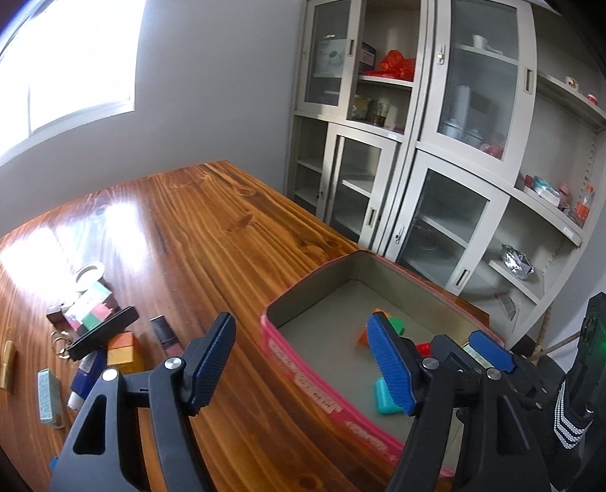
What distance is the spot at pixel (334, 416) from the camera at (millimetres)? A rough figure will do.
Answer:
173 mm
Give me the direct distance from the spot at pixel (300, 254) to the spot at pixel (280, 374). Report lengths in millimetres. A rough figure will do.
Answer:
205 mm
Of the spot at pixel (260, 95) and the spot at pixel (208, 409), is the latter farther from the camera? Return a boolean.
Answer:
false
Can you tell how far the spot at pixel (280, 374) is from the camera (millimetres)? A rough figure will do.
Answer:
215 mm
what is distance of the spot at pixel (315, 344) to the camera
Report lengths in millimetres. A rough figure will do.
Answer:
249 mm
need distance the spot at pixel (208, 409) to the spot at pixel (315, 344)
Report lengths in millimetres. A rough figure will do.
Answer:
136 mm
